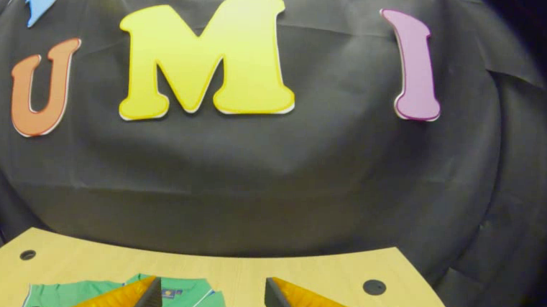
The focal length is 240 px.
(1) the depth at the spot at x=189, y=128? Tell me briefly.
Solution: Estimated at 42 centimetres.
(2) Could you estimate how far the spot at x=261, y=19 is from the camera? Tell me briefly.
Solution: The depth is 41 centimetres.
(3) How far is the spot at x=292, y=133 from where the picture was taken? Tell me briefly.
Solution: Looks like 44 centimetres.
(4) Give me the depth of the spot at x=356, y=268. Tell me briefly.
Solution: Approximately 44 centimetres.
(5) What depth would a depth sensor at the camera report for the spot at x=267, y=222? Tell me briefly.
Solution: Somewhere near 47 centimetres.
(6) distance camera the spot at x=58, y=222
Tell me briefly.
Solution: 41 centimetres, roughly.
